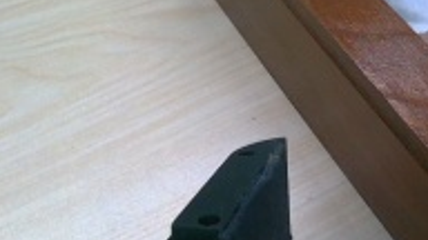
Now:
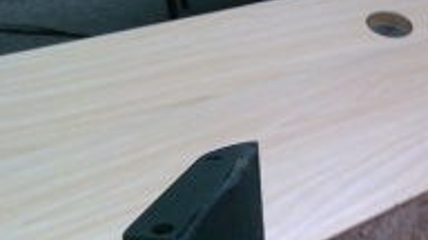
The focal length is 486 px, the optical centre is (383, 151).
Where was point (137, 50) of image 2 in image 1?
out of view
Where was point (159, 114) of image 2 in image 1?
out of view
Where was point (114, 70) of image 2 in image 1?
out of view
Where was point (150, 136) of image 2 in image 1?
out of view
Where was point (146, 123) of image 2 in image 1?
out of view
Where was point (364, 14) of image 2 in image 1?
out of view
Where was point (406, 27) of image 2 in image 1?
out of view
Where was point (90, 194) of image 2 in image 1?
out of view
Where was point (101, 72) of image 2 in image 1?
out of view
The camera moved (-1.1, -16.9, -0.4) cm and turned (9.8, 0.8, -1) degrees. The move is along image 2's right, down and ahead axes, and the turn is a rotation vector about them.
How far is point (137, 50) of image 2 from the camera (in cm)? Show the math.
Same point in image 1: out of view, so can't triangulate
Depth ≈ 41.6 cm
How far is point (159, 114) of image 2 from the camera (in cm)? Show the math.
Same point in image 1: out of view, so can't triangulate
Depth ≈ 36.9 cm
